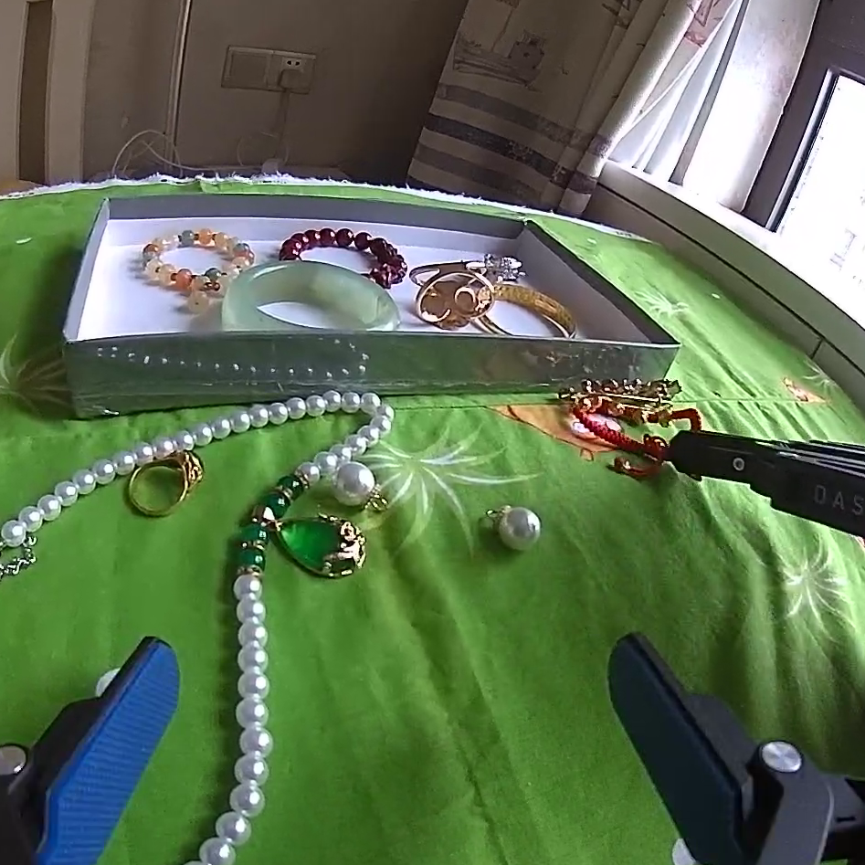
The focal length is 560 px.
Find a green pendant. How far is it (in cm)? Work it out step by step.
Pixel: (328, 545)
Edge pixels: (285, 552), (364, 542)
Apparent span = sqrt((364 - 285)**2 + (552 - 542)**2) = 80 px
Actual span ~ 2.3 cm
Depth = focal length * actual span / apparent span = 560 * 2.3 / 80 = 16.1 cm
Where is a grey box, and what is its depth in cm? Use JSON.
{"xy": [130, 368], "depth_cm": 17.2}
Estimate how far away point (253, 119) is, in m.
0.886
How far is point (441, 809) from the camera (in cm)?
11.8
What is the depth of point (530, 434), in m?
0.229
